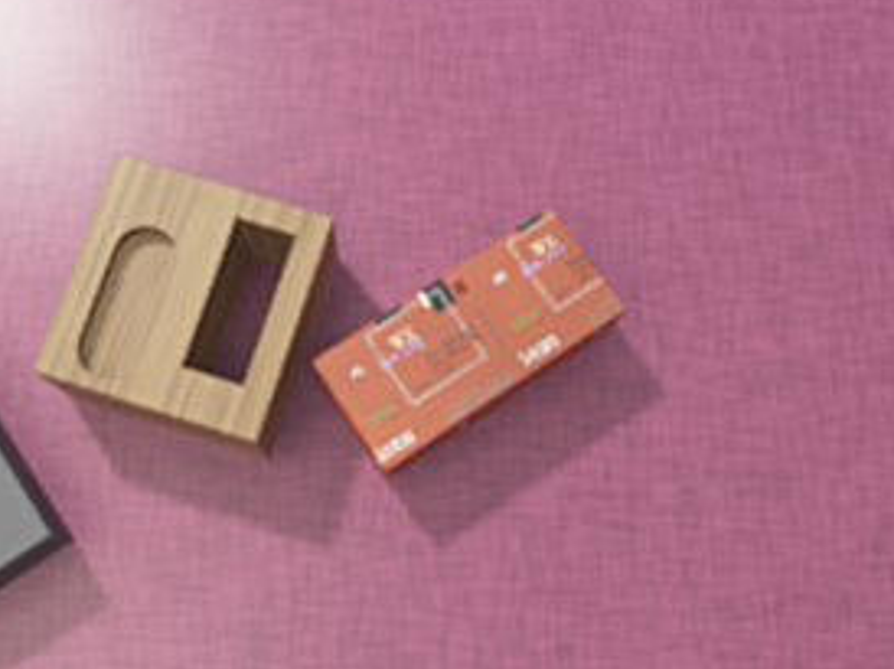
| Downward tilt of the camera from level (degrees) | 76 |
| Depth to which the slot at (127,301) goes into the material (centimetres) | 0.9 |
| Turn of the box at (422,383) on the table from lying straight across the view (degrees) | 35 |
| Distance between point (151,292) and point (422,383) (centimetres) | 12.7 |
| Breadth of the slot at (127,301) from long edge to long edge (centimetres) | 2.9 |
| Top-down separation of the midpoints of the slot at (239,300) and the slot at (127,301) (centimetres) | 4.9 |
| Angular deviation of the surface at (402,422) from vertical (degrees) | 90 |
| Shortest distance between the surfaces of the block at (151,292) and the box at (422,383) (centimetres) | 1.0 |
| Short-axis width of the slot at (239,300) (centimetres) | 2.9 |
